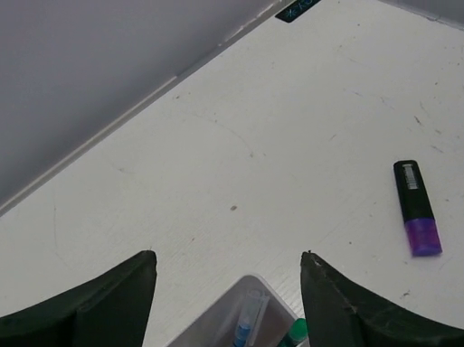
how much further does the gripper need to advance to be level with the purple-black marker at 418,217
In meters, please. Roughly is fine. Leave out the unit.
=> 0.13
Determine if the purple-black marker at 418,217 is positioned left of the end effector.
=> No.
